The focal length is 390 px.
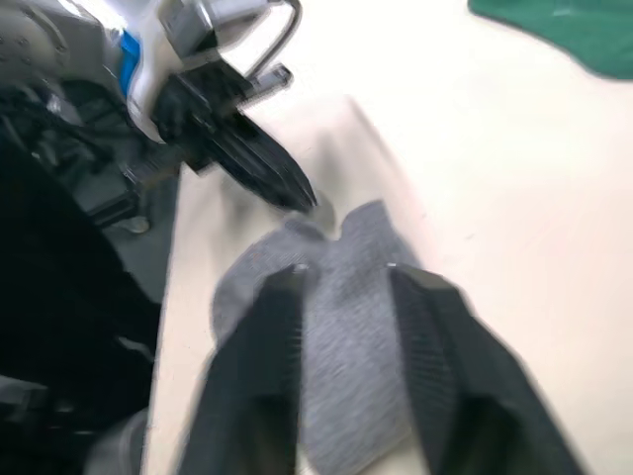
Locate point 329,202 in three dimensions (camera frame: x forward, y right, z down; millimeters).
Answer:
(242, 9, -20)

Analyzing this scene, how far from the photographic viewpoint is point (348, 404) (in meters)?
0.142

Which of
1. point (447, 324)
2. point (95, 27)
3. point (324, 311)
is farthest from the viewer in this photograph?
point (95, 27)

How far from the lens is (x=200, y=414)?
0.060 metres

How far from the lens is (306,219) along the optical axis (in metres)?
0.227

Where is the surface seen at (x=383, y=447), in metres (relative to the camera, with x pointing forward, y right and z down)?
(0.139, 0.024, 0.077)

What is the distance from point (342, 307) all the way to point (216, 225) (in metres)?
0.140

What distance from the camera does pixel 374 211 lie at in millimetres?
212

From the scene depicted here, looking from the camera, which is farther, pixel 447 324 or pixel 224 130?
pixel 224 130

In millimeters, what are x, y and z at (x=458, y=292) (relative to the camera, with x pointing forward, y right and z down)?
(79, 29, 12)

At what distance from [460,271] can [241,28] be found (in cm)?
16.7

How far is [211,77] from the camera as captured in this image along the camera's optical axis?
211 millimetres

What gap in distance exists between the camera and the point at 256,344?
67 mm

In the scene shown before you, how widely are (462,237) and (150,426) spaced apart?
18.2cm

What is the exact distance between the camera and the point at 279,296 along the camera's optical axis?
7.8 centimetres

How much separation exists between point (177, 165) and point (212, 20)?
0.269 ft

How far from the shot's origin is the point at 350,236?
204mm

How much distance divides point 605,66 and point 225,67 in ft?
0.785

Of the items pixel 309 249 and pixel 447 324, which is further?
pixel 309 249

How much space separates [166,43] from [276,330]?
0.610ft

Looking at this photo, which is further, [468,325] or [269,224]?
[269,224]

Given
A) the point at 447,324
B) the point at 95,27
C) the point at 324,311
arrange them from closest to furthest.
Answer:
the point at 447,324 < the point at 324,311 < the point at 95,27

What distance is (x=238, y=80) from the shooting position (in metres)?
0.220
